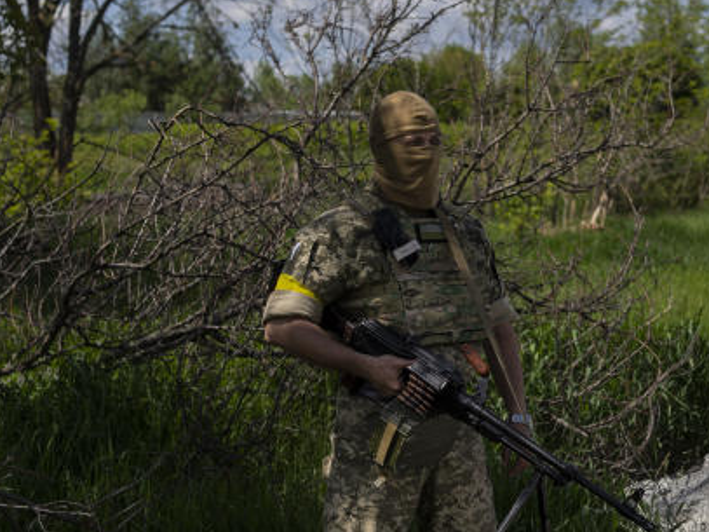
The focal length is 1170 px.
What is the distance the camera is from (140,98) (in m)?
18.8

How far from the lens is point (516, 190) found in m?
5.68

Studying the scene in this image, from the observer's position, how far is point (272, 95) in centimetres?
639

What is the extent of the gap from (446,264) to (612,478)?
7.56ft

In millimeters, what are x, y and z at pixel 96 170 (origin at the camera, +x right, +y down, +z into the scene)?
(-1172, -434, 5564)

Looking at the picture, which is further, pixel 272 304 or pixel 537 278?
pixel 537 278

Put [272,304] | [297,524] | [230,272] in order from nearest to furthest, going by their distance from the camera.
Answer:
[272,304] < [297,524] < [230,272]

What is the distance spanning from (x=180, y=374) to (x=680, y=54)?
12.2 meters

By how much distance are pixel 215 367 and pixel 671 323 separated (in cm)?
276

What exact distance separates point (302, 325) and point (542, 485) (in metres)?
0.90

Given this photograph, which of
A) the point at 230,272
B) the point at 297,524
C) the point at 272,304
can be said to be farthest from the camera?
the point at 230,272

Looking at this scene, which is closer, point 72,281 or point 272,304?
point 272,304

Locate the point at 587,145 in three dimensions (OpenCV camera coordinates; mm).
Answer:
(1254, -646, 6228)

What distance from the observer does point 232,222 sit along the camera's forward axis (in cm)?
556

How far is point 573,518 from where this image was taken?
4.51m

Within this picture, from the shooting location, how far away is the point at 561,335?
241 inches

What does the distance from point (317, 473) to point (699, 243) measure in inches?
378

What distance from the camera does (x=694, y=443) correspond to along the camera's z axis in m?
5.98

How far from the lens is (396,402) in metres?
3.21

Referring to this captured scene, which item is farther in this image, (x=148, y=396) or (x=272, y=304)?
(x=148, y=396)

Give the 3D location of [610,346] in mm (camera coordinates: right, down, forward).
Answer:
(1351, 422, 6063)

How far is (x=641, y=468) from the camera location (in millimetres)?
5439

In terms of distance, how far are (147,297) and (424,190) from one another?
2794 millimetres
